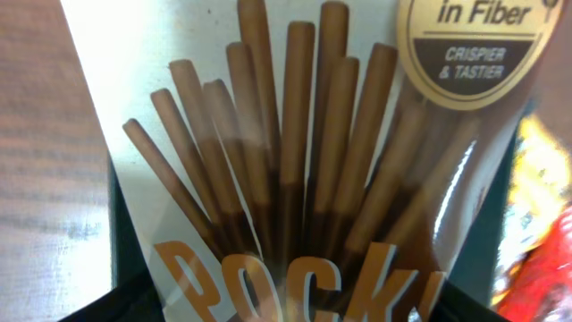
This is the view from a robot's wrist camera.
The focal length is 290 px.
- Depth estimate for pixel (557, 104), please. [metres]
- 0.260 m
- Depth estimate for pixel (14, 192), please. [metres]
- 0.156 m
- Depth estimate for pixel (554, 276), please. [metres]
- 0.243 m
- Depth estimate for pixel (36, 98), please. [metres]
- 0.152 m
